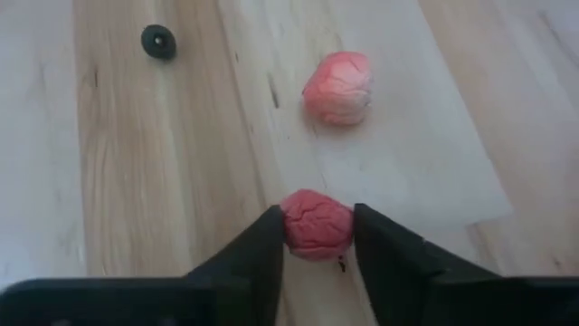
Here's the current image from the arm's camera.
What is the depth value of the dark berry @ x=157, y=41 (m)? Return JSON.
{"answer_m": 0.139}
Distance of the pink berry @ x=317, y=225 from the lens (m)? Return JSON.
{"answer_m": 0.099}
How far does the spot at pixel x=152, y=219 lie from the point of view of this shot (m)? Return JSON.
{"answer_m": 0.125}
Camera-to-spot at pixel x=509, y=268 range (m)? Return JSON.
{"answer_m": 0.112}
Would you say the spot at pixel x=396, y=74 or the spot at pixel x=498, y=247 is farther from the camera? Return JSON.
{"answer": "spot at pixel x=396, y=74"}
